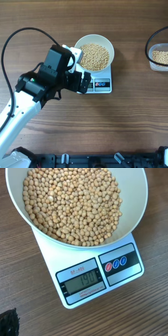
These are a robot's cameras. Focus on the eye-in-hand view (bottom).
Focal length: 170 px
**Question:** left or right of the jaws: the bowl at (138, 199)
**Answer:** right

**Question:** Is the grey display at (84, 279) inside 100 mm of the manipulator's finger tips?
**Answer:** No.

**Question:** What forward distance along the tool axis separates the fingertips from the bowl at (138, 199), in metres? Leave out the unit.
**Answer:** 0.17

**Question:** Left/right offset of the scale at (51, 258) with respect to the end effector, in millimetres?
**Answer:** 74 left

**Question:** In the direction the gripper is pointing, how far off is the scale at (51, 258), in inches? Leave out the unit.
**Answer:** 6

